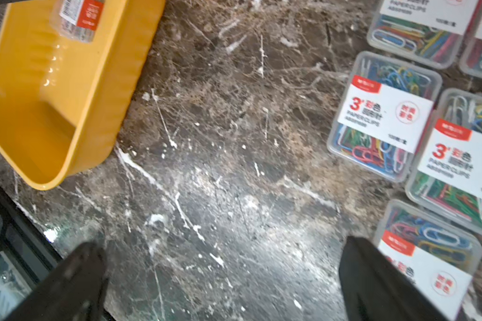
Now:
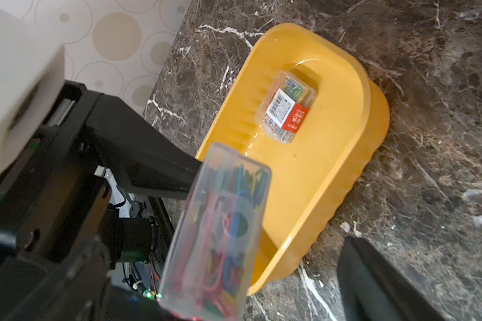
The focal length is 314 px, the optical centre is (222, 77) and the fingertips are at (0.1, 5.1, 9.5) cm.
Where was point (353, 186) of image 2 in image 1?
[146, 58]
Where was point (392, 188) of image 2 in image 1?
[175, 49]
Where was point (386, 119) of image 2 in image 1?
out of view
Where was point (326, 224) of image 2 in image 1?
[129, 99]
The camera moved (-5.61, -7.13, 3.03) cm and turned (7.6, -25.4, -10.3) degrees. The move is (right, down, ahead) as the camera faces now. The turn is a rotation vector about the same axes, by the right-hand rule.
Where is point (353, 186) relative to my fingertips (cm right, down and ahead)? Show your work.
In image 1: (146, 58)
Lens distortion: small, but non-square pixels can throw off triangulation
Depth ≈ 30.3 cm
Right of the camera ≈ 12.7 cm
Down from the camera ≈ 9.8 cm
From the fingertips = (right, down, depth) − fingertips = (12.7, 9.8, 30.3) − (0.1, 5.1, 9.5) = (12.6, 4.7, 20.8) cm
Between the fingers? no
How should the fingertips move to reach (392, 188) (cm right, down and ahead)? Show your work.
In image 1: (175, 49)
Lens distortion: small, but non-square pixels can throw off triangulation
Depth ≈ 27.7 cm
Right of the camera ≈ 15.0 cm
Down from the camera ≈ 9.2 cm
From the fingertips = (right, down, depth) − fingertips = (15.0, 9.2, 27.7) − (0.1, 5.1, 9.5) = (14.9, 4.1, 18.2) cm
Between the fingers? no
